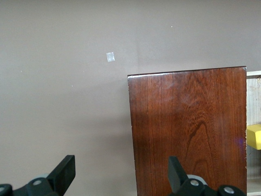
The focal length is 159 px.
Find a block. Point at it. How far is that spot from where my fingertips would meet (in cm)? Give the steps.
Where the fingertips would meet: pixel (121, 159), depth ≈ 16.4 cm
Block: pixel (253, 136), depth ≈ 40.2 cm
Ahead = object depth - fingertip depth = 40.2 - 16.4 = 23.8 cm
Right of the fingertips ≈ 32.4 cm
Down from the fingertips ≈ 3.3 cm
Total distance = sqrt(ahead^2 + right^2 + down^2) = sqrt(23.8^2 + 32.4^2 + 3.3^2) = 40.3 cm
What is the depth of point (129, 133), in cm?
56.7
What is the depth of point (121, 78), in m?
0.548
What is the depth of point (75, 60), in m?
0.542
